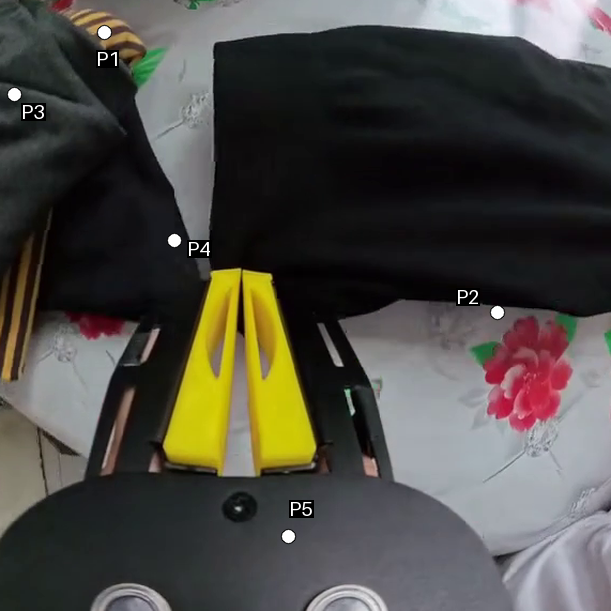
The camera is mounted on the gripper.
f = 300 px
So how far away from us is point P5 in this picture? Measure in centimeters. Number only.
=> 4.6
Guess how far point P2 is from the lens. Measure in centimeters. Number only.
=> 18.1
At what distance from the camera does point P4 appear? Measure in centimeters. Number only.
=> 16.8
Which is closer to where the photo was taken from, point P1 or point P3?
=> point P3
